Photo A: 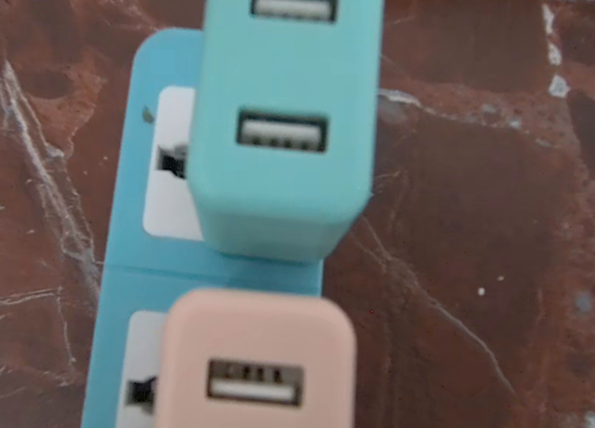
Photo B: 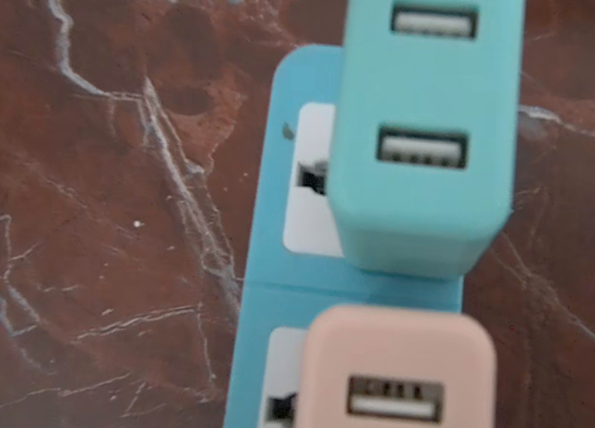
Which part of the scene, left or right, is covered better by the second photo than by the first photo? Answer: left
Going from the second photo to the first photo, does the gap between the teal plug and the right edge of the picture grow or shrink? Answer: grow
